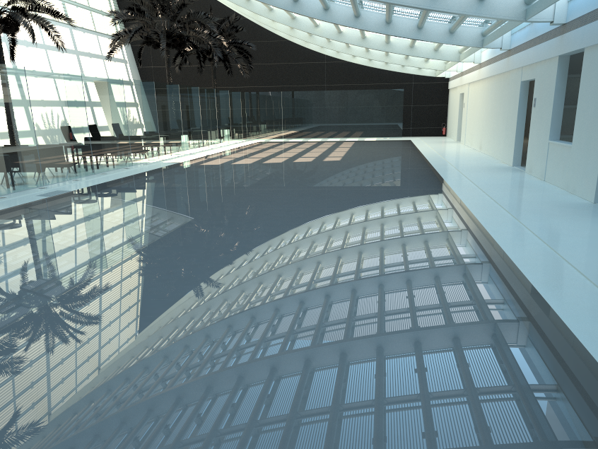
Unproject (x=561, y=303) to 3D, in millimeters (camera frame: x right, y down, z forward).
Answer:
(2355, 700, 5470)

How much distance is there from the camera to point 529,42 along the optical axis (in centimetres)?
1729

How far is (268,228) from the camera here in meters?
9.55

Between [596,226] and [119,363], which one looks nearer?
[119,363]

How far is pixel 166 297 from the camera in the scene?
594 cm

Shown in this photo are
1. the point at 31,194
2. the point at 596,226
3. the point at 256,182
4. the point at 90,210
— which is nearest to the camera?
the point at 596,226

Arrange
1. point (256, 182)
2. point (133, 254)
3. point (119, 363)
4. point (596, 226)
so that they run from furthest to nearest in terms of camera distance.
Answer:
point (256, 182), point (596, 226), point (133, 254), point (119, 363)

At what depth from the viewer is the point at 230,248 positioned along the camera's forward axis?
26.7 ft

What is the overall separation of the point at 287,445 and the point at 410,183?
12414mm

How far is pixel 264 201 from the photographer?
1250 centimetres

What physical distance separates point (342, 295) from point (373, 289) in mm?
379

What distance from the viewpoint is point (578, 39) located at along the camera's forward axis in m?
12.7

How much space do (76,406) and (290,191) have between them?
10465mm

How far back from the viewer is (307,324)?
16.6 ft

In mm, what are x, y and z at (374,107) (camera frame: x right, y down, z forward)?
(4365, -6578, 37619)

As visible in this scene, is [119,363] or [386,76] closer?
[119,363]

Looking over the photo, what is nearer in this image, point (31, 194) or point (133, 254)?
point (133, 254)

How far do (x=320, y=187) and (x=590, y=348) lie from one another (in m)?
10.5

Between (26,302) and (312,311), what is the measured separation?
276 cm

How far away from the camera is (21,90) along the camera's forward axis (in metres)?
14.9

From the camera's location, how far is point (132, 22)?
131 ft

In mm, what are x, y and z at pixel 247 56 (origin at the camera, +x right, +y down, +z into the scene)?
(-2864, -9098, 36686)

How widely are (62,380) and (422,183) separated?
12019 mm
